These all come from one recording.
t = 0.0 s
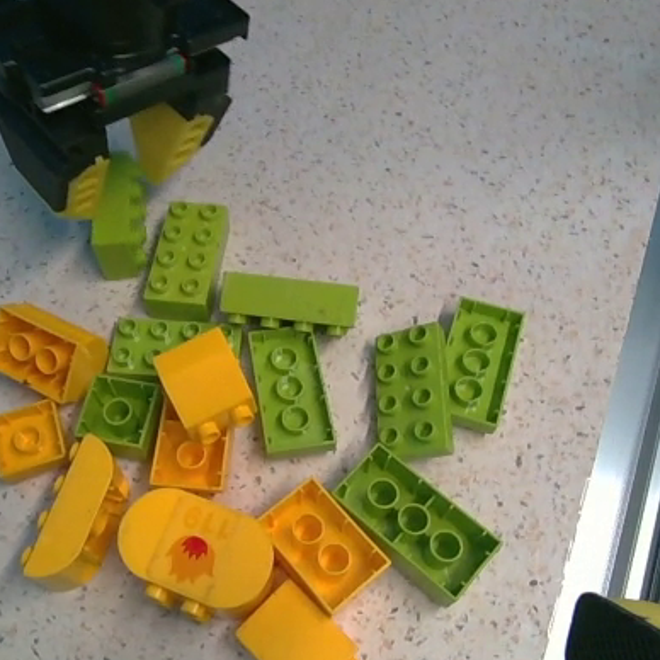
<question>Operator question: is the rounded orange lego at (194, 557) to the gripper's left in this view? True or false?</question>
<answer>true</answer>
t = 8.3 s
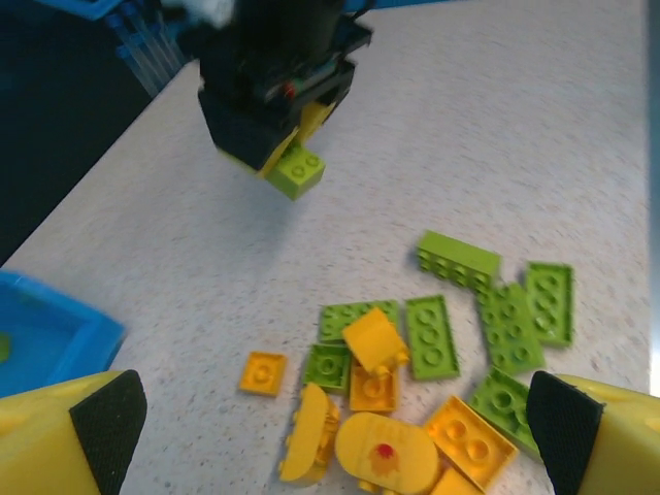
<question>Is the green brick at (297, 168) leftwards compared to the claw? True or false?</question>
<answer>true</answer>
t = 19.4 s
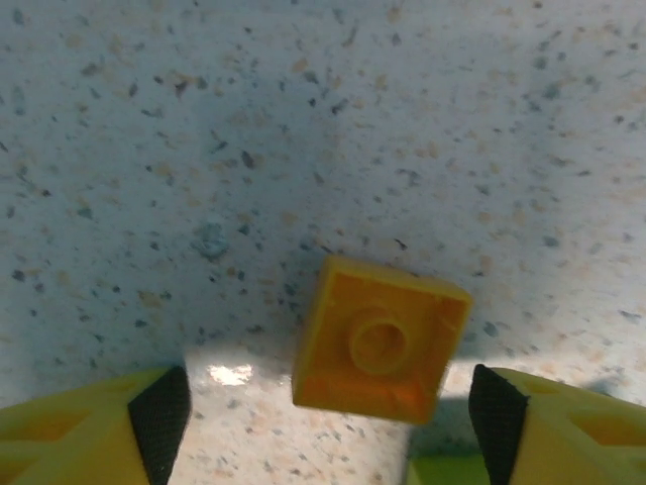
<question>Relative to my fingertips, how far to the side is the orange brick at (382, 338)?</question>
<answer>right 1.2 centimeters</answer>
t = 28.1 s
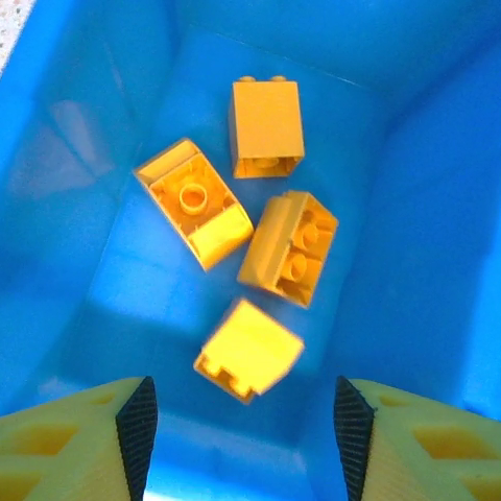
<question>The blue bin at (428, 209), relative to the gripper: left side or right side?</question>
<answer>right</answer>
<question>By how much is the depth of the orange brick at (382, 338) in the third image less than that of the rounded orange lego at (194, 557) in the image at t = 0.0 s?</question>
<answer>17.1 centimeters</answer>
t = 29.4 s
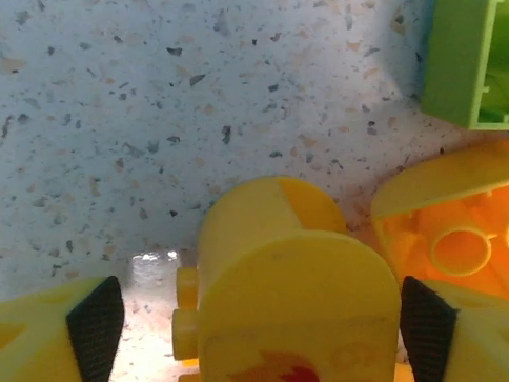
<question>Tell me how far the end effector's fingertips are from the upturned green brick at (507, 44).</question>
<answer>~7.4 centimeters</answer>
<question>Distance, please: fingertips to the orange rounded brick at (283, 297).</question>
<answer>~2.3 centimeters</answer>
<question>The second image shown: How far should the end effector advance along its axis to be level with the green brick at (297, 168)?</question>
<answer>~20.6 centimeters</answer>
